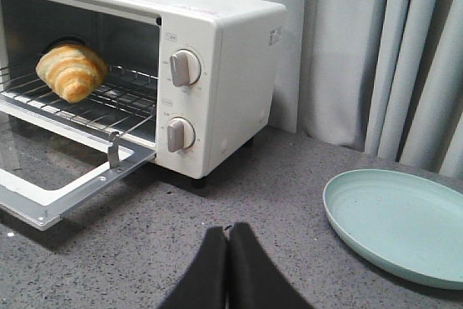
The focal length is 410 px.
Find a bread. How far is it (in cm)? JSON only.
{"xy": [72, 70], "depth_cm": 49.3}
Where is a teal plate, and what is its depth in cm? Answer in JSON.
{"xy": [409, 224], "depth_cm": 47.4}
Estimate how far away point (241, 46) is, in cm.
44.8
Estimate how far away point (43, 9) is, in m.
0.59
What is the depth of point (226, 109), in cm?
46.6
